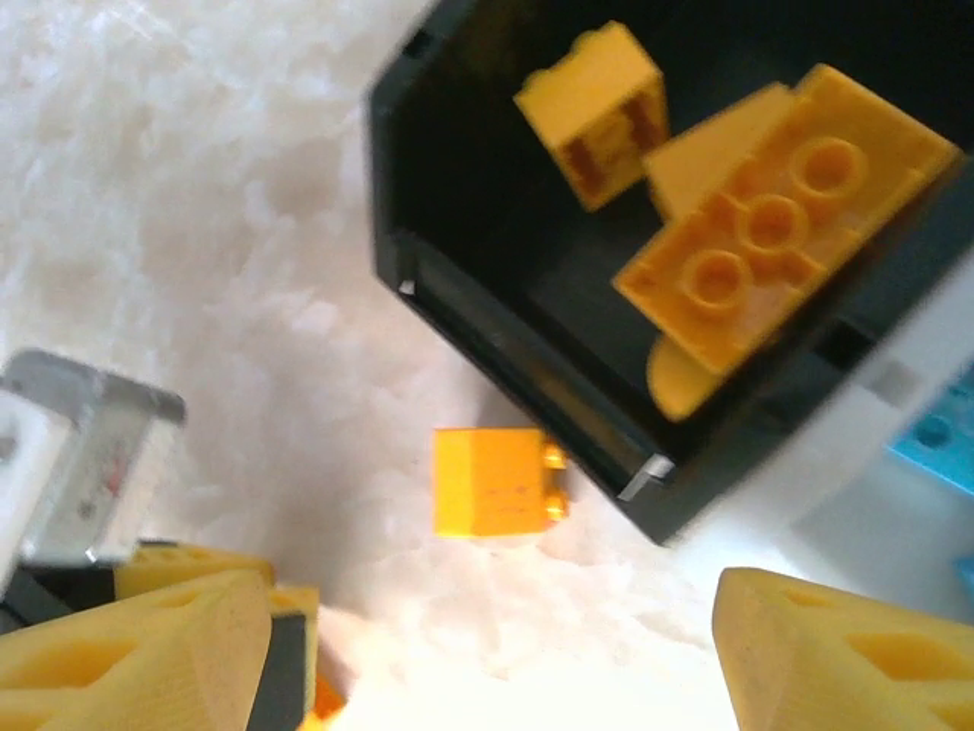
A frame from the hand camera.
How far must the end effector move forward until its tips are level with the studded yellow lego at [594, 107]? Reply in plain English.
Depth-wise, along the approach, the studded yellow lego at [594, 107] lies in front of the fingers by 9.9 centimetres.

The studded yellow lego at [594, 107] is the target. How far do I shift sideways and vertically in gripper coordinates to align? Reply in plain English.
To center the studded yellow lego at [594, 107] on the tool axis, the gripper moves 2.7 centimetres right and 6.7 centimetres up.

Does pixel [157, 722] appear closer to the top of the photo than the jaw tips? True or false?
False.

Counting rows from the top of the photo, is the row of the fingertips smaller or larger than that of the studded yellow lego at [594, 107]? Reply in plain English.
The row number is larger for the fingertips.

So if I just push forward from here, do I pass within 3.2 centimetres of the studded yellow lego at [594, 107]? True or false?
false

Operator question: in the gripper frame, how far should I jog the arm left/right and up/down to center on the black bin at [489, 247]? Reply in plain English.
In the gripper frame, pointing the fingers straight at the black bin at [489, 247] calls for a shift of 0.1 centimetres right and 2.0 centimetres up.

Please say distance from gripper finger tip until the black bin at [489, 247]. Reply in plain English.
The black bin at [489, 247] sits 14.1 centimetres from the gripper's fingertips.

